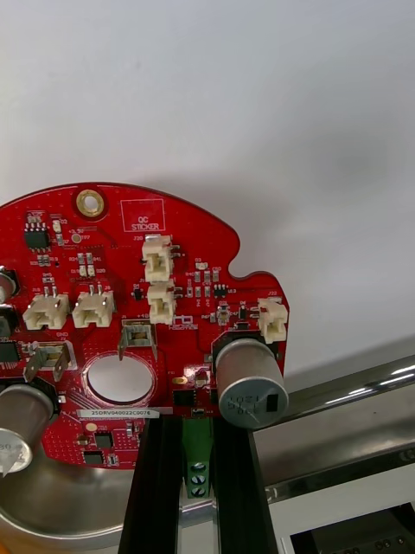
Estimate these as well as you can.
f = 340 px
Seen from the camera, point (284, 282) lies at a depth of 127 millimeters.
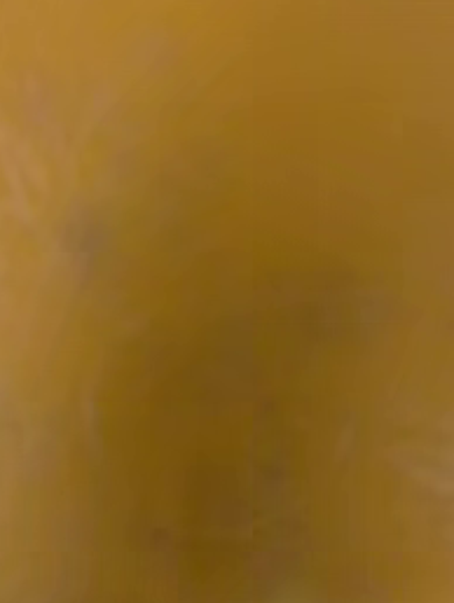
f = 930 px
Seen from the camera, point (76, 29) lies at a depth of 93 millimeters.
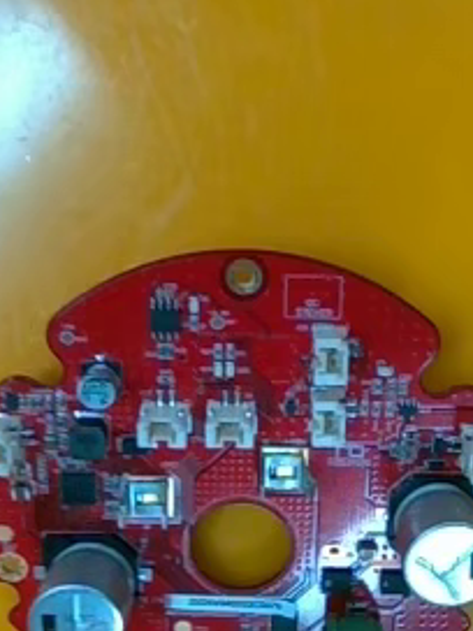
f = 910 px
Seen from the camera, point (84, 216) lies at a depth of 165 millimeters.
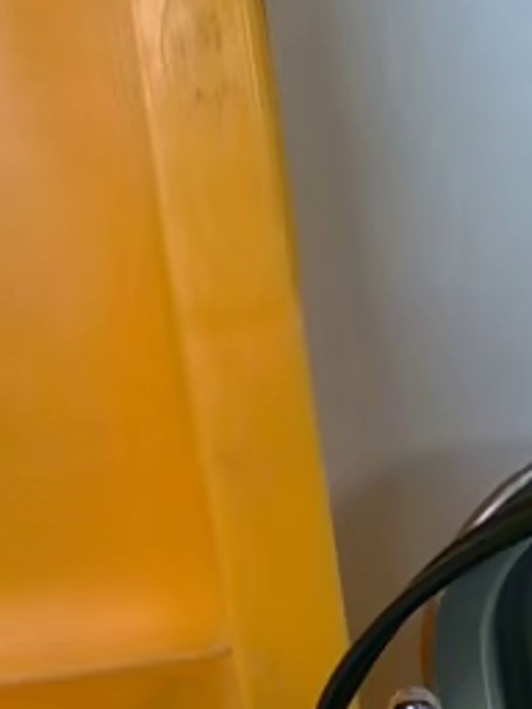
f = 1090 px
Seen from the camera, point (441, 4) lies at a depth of 203 millimeters.
